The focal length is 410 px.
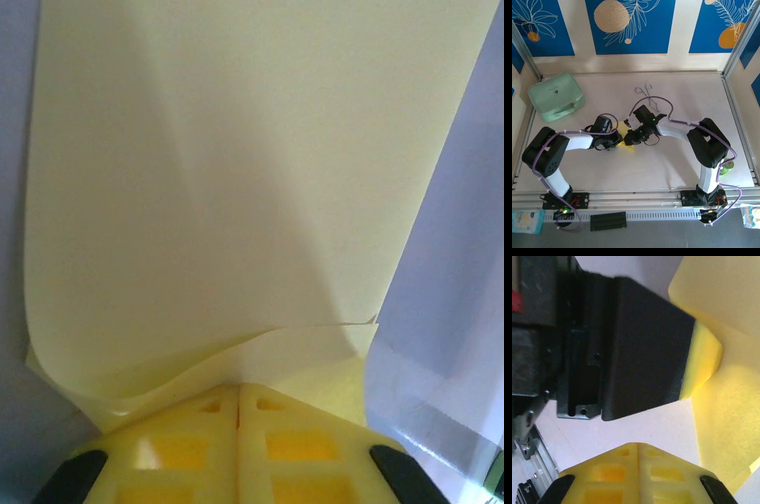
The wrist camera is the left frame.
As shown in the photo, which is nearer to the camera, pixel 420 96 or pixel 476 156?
pixel 420 96

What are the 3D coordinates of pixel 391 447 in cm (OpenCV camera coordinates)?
(2.2, 3.0, 6.5)

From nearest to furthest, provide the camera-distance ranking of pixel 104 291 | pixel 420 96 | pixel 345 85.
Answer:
1. pixel 104 291
2. pixel 345 85
3. pixel 420 96

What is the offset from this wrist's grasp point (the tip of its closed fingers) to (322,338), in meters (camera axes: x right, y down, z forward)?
(0.021, -0.012, 0.015)

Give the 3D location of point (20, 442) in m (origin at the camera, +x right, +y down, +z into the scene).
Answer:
(-0.035, 0.029, 0.061)

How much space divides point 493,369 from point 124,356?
287 mm

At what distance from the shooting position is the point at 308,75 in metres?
0.077

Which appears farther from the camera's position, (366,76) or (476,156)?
(476,156)

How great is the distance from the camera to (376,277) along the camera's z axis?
122 millimetres

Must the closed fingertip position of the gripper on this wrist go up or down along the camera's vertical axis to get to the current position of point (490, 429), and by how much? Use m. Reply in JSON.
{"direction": "down", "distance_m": 0.117}

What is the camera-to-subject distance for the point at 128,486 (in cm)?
5.7

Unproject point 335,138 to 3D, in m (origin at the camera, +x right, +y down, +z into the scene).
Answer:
(0.018, -0.024, 0.089)

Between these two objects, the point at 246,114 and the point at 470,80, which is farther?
the point at 470,80

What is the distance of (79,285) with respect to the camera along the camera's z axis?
6.0 centimetres

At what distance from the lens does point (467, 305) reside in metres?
0.197

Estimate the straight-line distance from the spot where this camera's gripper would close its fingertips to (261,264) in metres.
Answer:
0.034

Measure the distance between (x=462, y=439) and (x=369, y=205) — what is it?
25.9 cm

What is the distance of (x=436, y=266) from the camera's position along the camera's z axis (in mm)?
153

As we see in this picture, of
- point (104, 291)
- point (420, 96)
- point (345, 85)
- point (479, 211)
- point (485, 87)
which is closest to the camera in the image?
point (104, 291)

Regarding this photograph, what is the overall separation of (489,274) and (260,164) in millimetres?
173

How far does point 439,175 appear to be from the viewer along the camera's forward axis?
131 millimetres

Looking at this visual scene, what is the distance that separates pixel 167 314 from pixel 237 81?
4.1 cm

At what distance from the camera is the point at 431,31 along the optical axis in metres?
0.101

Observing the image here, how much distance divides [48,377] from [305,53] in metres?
0.070

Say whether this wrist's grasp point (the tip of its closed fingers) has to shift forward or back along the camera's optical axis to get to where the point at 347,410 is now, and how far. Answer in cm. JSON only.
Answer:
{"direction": "forward", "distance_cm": 3.1}

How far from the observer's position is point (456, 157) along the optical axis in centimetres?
13.5

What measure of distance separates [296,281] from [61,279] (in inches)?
2.10
